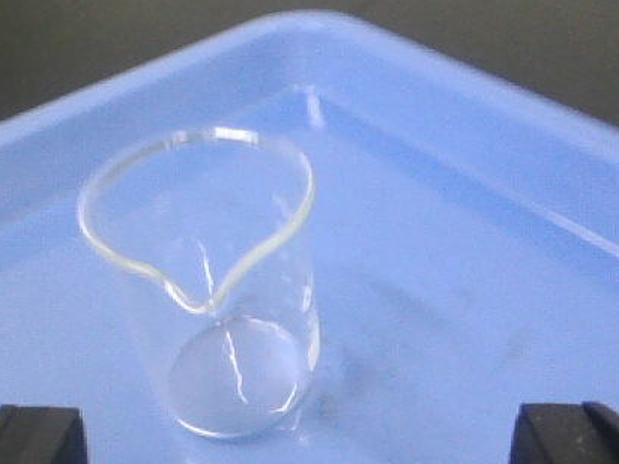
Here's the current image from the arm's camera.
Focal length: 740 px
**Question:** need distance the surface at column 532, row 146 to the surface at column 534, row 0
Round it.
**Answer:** 0.21 m.

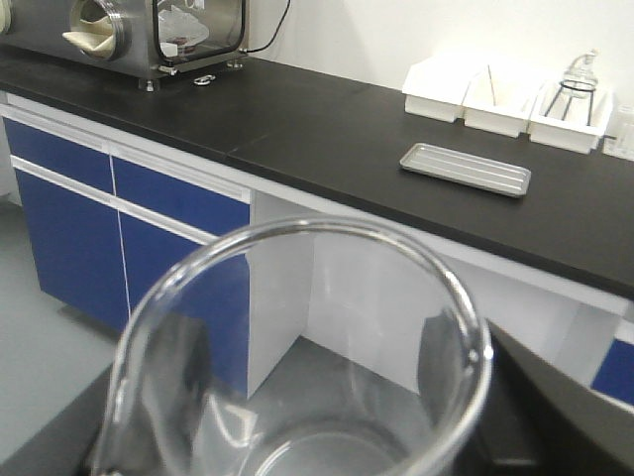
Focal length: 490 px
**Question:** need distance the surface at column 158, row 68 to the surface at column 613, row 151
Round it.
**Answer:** 1.10 m.

